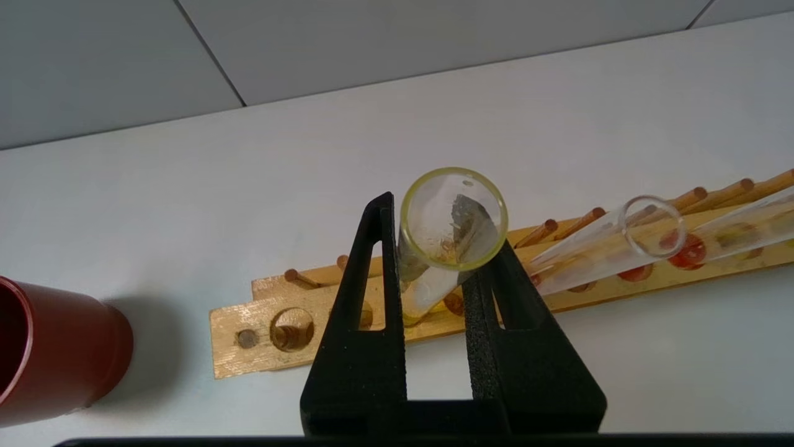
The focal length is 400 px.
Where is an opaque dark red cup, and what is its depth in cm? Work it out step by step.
Position in the image: (64, 333)
Endpoints: (66, 291), (66, 413)
Span in pixels = 413 − 291 = 122 px
True span ≈ 7.5 cm
Distance = focal length × true span / span in pixels = 400 × 7.5 / 122 = 24.6 cm
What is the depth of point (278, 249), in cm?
31.1
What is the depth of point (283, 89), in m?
0.34
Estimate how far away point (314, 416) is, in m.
0.07
